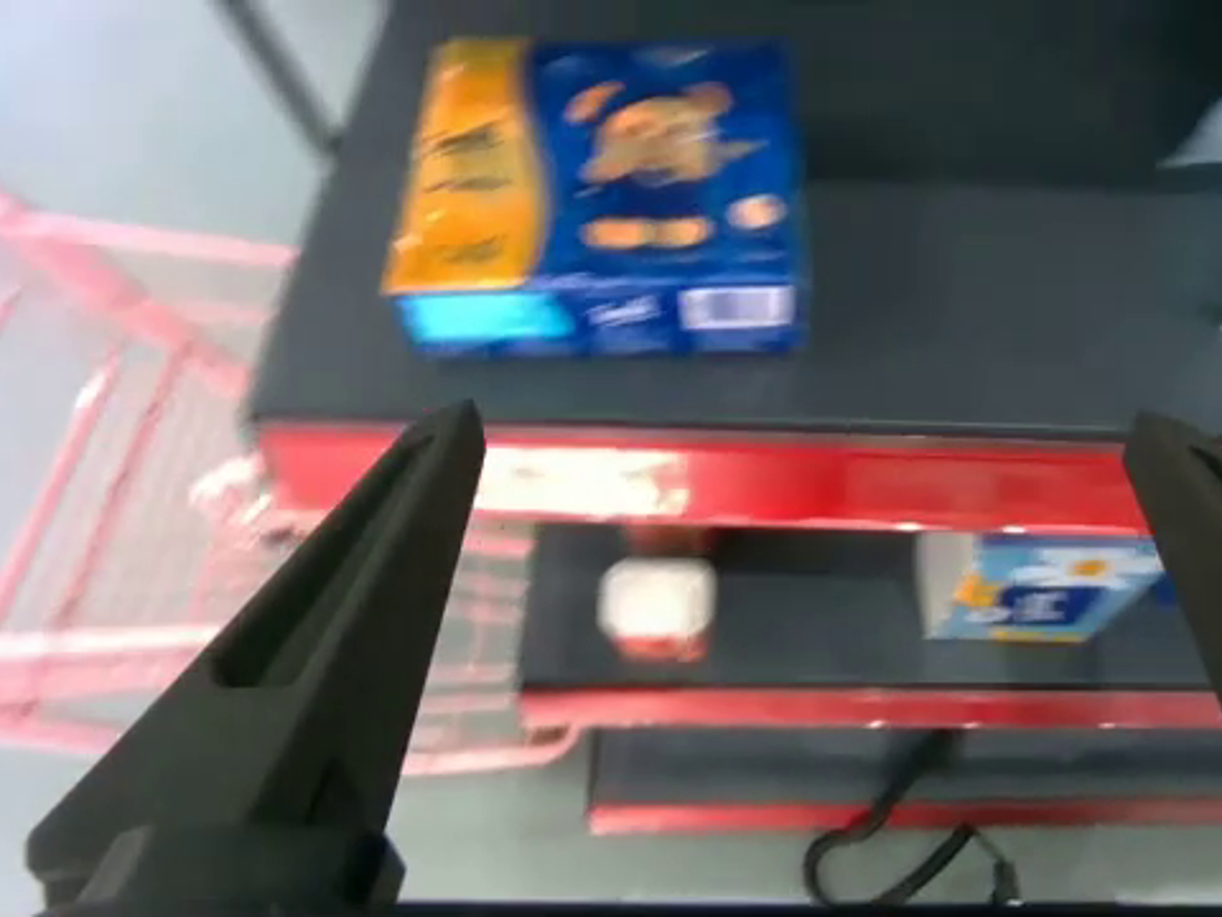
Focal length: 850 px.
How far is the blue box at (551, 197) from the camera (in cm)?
35.3
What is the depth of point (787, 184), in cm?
34.7
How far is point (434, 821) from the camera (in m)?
1.20
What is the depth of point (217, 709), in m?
0.08
